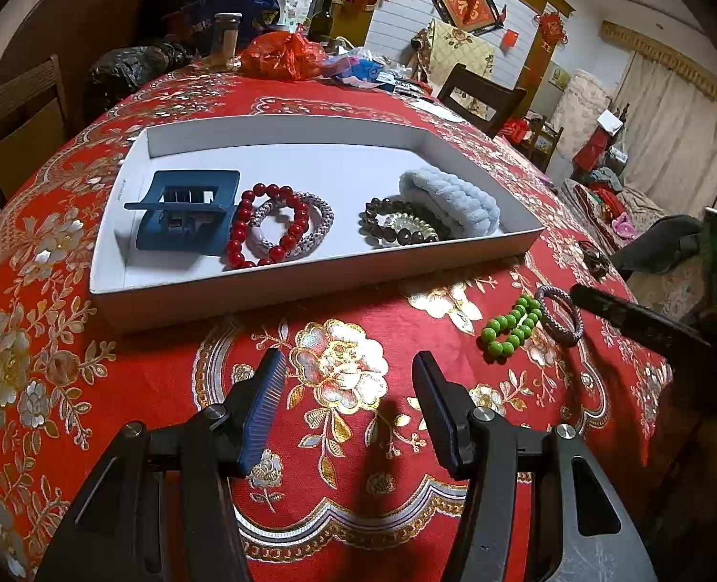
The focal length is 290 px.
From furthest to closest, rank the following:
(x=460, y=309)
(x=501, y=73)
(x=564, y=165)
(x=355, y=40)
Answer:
(x=564, y=165), (x=501, y=73), (x=355, y=40), (x=460, y=309)

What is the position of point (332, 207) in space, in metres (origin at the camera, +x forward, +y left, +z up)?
(0.217, 0.020, 0.064)

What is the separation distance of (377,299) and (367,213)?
69mm

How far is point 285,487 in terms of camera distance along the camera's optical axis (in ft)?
0.308

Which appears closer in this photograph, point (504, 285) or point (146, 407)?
point (146, 407)

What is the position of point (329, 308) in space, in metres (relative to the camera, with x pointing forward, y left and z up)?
(0.157, 0.015, -0.009)

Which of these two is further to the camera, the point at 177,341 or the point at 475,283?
the point at 475,283

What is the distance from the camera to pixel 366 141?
1.045 ft

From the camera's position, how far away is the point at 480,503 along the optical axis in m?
0.047

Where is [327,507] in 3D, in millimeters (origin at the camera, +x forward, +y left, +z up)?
(92, 11, -86)

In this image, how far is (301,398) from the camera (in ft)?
0.397

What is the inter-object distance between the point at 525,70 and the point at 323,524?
383.9 centimetres

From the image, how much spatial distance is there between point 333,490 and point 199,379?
7.4cm

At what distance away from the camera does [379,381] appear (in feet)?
0.446

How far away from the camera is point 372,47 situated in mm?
2019

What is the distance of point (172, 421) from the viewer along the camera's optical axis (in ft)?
0.314

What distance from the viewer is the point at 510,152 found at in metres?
1.979

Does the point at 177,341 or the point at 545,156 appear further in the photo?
the point at 545,156

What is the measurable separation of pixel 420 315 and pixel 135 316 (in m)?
0.152

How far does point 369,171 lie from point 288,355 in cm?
20.8

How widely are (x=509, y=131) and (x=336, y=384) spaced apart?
11.548 ft

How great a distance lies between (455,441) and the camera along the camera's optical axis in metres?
0.071

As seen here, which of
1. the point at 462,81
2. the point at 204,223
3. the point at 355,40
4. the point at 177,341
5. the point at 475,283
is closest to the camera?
the point at 177,341
